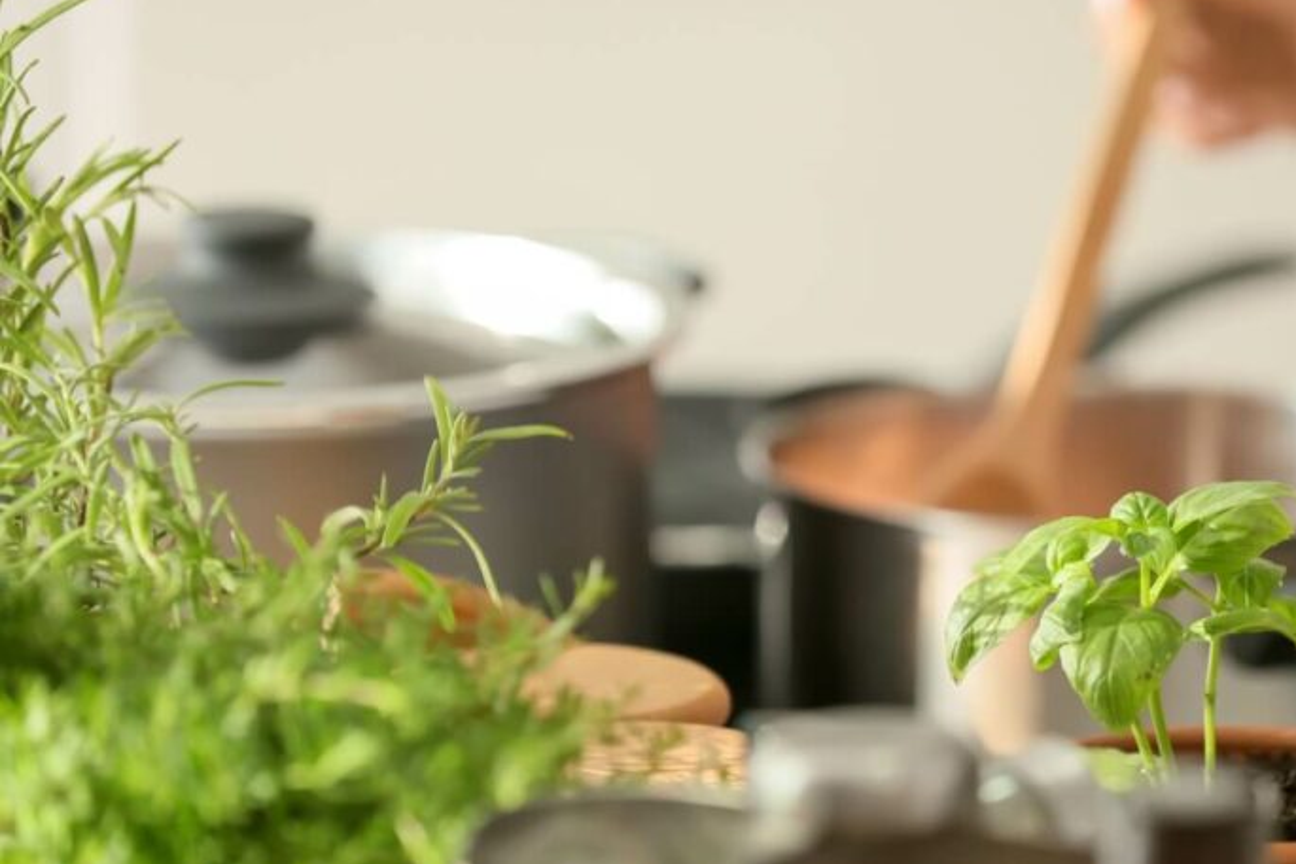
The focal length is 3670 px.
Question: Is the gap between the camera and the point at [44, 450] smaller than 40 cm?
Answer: No.

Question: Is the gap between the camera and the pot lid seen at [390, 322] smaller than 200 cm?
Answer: Yes.

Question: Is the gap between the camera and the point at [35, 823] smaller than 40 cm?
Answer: No.

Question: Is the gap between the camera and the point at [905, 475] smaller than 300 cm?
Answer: Yes.

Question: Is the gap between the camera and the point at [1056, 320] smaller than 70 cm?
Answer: No.

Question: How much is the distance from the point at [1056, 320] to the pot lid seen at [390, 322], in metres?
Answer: 0.280 m.

